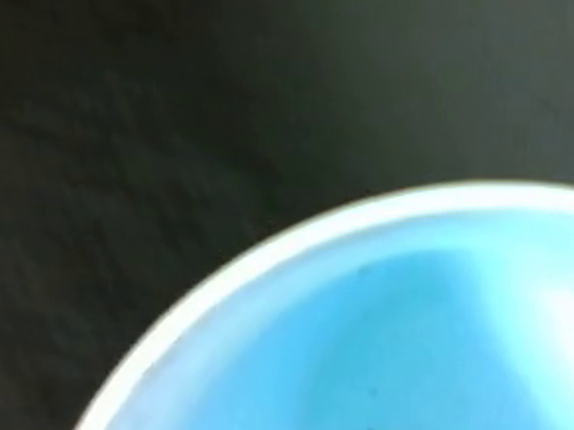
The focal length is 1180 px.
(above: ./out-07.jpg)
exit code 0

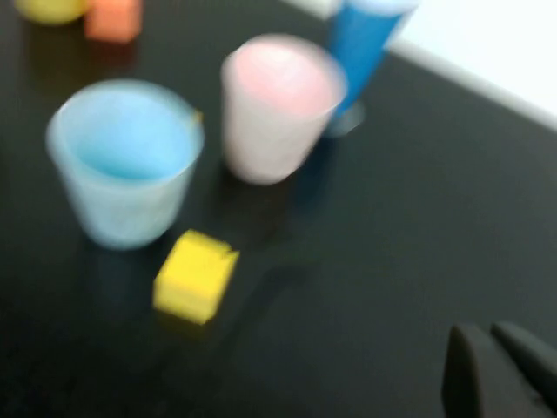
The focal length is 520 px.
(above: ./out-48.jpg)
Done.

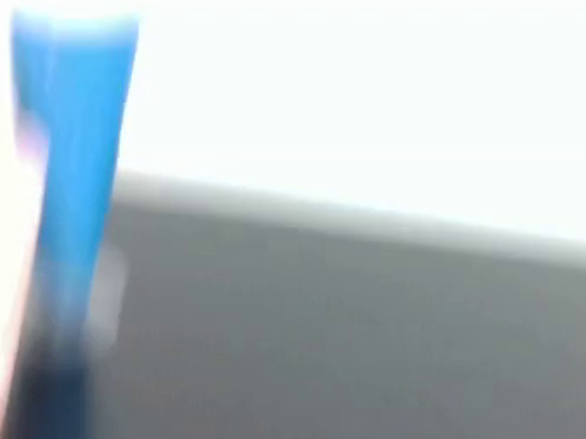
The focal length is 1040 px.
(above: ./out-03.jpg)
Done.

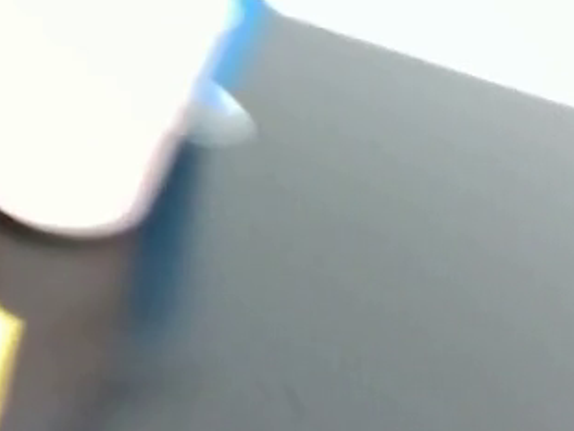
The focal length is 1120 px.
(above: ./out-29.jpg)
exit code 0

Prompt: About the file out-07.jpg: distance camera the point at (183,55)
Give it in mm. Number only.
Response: 331

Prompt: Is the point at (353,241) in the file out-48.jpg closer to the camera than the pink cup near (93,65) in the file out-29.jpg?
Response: no

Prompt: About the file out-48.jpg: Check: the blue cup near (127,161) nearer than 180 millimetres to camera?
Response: no

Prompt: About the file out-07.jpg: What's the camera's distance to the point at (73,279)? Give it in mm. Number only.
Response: 320

